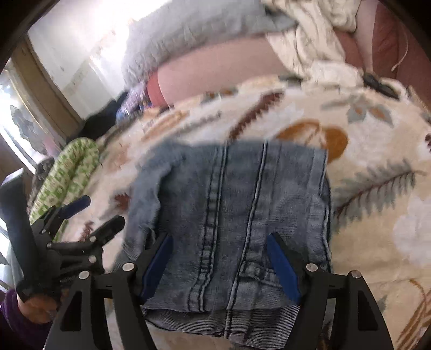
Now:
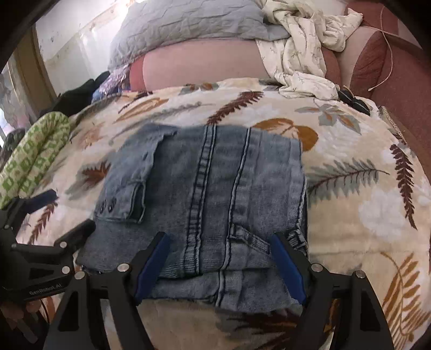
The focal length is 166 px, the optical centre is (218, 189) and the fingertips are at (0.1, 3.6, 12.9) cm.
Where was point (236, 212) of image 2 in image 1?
[250, 250]
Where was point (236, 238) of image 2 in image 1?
[245, 275]
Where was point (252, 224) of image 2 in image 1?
[266, 259]
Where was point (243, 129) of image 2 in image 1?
[259, 145]
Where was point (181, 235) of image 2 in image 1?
[192, 274]
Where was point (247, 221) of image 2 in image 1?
[262, 258]
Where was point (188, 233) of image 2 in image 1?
[199, 272]
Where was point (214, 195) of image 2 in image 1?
[226, 232]
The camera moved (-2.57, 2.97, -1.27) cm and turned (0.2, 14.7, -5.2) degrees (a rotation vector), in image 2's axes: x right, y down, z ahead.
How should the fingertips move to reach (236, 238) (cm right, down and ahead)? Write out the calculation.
Match in image 1: (245, 275)
Lens distortion: too large to triangulate
Depth by eye ≈ 11.2 cm
Right of the camera = (x - centre x) * depth / focal length = (236 - 218) * 11.2 / 166 = 1.2 cm
Down from the camera = (y - centre y) * depth / focal length = (238 - 189) * 11.2 / 166 = 3.3 cm
Offset = (right, down, depth) - fingertips = (1.2, 3.3, 11.2) - (0.1, 3.6, 12.9) = (1.1, -0.3, -1.7) cm
Between the fingers? yes
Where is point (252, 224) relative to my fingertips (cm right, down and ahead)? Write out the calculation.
Match in image 1: (266, 259)
Lens distortion: too large to triangulate
Depth by eye ≈ 12.2 cm
Right of the camera = (x - centre x) * depth / focal length = (252 - 218) * 12.2 / 166 = 2.5 cm
Down from the camera = (y - centre y) * depth / focal length = (224 - 189) * 12.2 / 166 = 2.6 cm
Offset = (right, down, depth) - fingertips = (2.5, 2.6, 12.2) - (0.1, 3.6, 12.9) = (2.4, -1.0, -0.7) cm
Between the fingers? maybe
